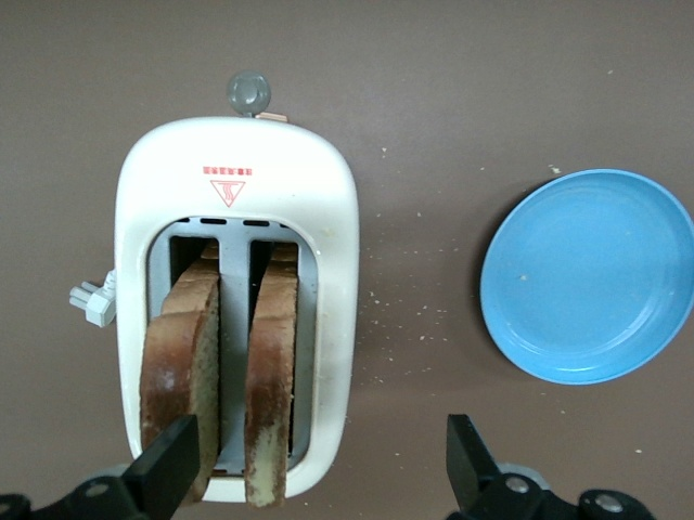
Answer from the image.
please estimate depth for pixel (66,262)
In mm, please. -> Approx. 370 millimeters
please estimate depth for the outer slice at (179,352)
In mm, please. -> Approx. 169 millimeters
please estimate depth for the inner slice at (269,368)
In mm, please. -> Approx. 167 millimeters
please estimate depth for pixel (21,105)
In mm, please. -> Approx. 343 millimeters
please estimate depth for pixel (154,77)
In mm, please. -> Approx. 343 millimeters
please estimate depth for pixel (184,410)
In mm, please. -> Approx. 168 millimeters
